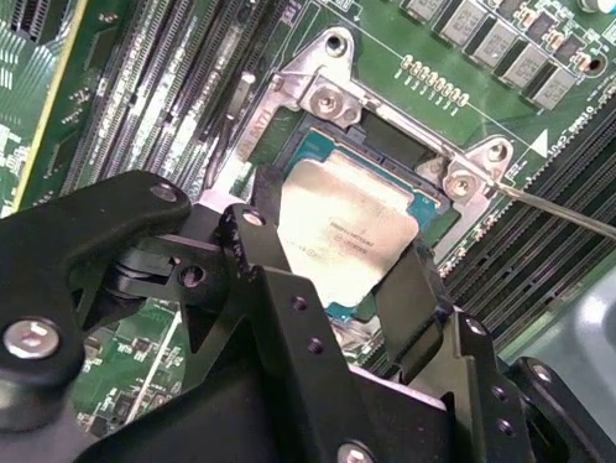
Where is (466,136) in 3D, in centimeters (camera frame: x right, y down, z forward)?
(4.6, -2.7, 14.3)

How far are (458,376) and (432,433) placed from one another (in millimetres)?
18

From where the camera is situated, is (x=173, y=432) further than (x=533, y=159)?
No

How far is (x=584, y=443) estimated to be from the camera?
3.71 inches

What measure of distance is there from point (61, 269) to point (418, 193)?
103 millimetres

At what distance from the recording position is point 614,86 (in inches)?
5.34

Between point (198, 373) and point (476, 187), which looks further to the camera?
point (476, 187)

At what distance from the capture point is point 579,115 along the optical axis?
0.458ft

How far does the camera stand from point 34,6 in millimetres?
117

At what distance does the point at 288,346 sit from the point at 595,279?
13.8 cm

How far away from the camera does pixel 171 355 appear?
0.186 m

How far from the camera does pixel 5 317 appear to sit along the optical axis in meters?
0.061

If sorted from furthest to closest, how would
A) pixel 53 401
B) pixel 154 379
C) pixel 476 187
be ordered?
pixel 154 379
pixel 476 187
pixel 53 401

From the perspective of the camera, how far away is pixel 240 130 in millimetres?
141

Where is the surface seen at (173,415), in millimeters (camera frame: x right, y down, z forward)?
(-18, 25, 64)

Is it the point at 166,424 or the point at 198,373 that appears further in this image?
the point at 198,373

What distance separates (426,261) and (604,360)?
71 millimetres

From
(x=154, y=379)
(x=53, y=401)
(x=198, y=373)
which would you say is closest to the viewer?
(x=53, y=401)

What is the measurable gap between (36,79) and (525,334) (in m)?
0.179

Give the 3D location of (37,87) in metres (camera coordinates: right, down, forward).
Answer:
(-0.074, -0.040, 0.135)

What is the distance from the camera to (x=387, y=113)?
0.436 ft

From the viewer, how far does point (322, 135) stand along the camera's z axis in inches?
5.42

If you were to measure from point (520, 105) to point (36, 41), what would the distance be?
12.7 cm
